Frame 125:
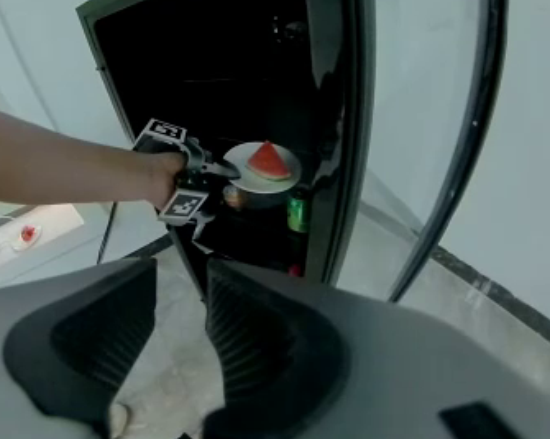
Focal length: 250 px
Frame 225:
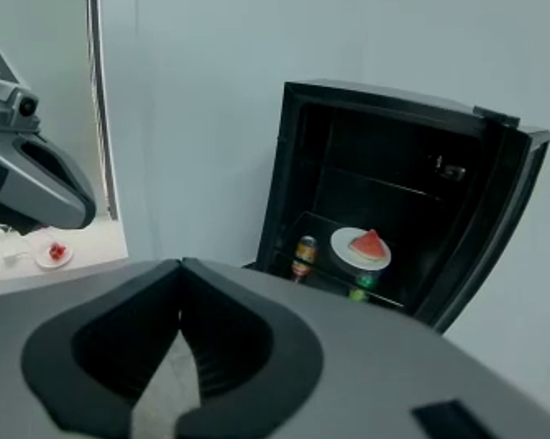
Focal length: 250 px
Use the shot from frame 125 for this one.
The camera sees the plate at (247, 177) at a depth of 46.1cm.
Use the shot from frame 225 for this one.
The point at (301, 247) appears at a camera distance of 81.3cm.
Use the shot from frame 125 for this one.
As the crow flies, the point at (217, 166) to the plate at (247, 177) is 7.7cm.
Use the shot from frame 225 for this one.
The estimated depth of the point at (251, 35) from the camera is 66.9cm.
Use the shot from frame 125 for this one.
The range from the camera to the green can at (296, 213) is 60.6cm.
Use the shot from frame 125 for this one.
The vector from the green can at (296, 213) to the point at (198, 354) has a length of 65.1cm.
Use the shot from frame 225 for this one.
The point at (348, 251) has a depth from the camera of 65.8cm.
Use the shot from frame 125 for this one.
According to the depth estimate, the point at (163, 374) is 81.7cm from the camera.
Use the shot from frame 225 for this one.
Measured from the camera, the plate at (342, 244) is 67.0cm away.
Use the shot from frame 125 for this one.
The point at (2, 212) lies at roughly 71.5cm from the camera.
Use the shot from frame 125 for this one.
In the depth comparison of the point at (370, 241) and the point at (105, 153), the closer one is the point at (105, 153).
